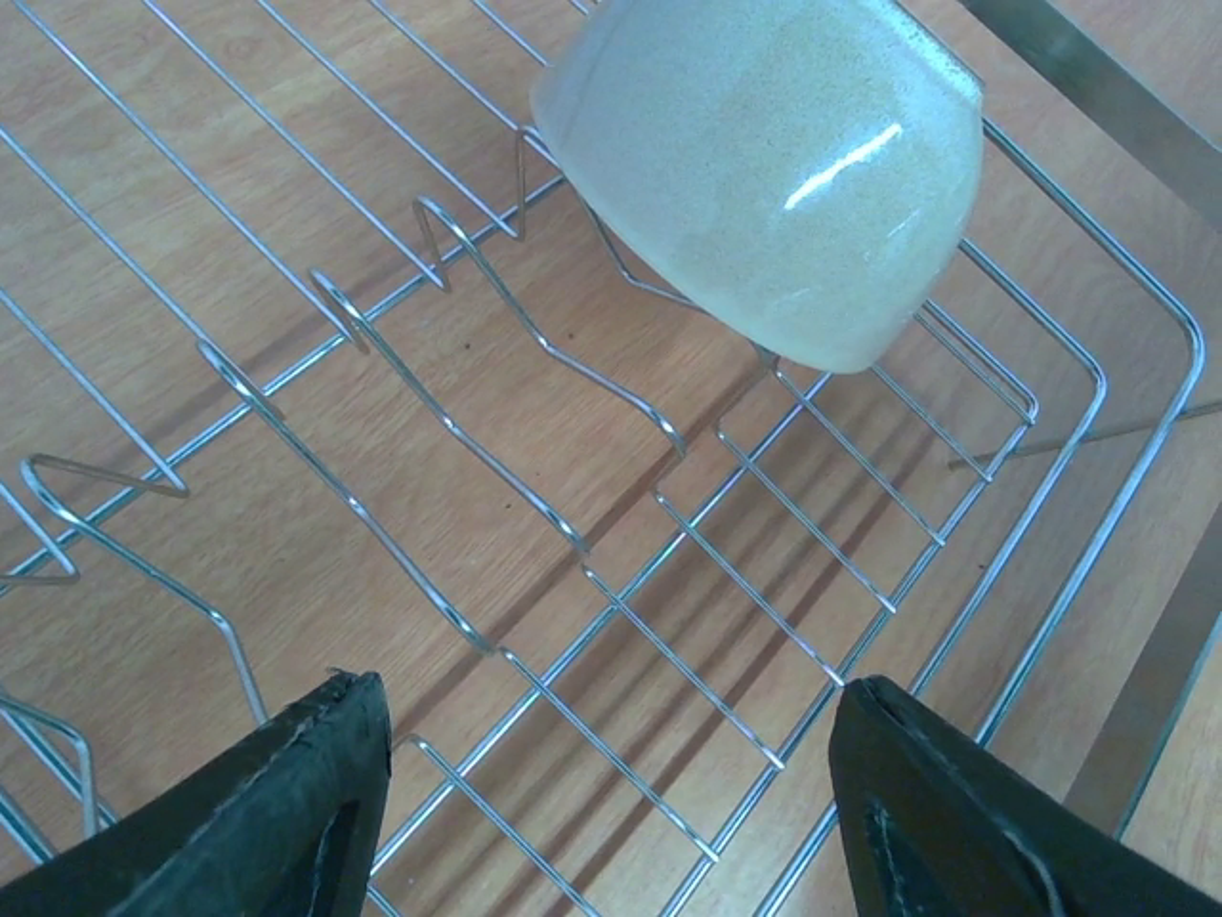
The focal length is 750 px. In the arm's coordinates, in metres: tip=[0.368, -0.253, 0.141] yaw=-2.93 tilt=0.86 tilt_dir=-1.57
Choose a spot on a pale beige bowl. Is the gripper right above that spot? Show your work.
Pale beige bowl: pixel (783, 151)
Going straight down, the gripper lands at: (505, 735)
Offset right in the image ≈ 0.036 m
Offset up in the image ≈ 0.106 m
Image right, in the arm's axes = (cos(yaw), sin(yaw)) = (cos(-2.93), sin(-2.93)) = (-0.978, -0.210)
Image up, in the arm's axes = (-sin(yaw), cos(yaw)) = (0.210, -0.978)
Move = offset right * image right + offset up * image up = 0.036 * (-0.978, -0.210) + 0.106 * (0.210, -0.978) = (-0.013, -0.111) m
Goal = tip + move = (0.368, -0.253) + (-0.013, -0.111) = (0.355, -0.364) m
Length of the move = sqrt((-0.013)^2 + (-0.111)^2) = 0.112 m
Lined up (within 0.02 m)? 0.112 >= 0.02, so no
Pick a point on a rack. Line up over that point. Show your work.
Rack: pixel (447, 247)
Going straight down, the gripper lands at: (505, 735)
Offset right in the image ≈ -0.029 m
Offset up in the image ≈ 0.159 m
Image right, in the arm's axes = (cos(yaw), sin(yaw)) = (cos(-2.93), sin(-2.93)) = (-0.978, -0.210)
Image up, in the arm's axes = (-sin(yaw), cos(yaw)) = (0.210, -0.978)
Move = offset right * image right + offset up * image up = -0.029 * (-0.978, -0.210) + 0.159 * (0.210, -0.978) = (0.062, -0.149) m
Goal = tip + move = (0.368, -0.253) + (0.062, -0.149) = (0.430, -0.402) m
Length of the move = sqrt(0.062^2 + (-0.149)^2) = 0.161 m
Lined up before the move (within 0.02 m)? 0.161 >= 0.02, so no
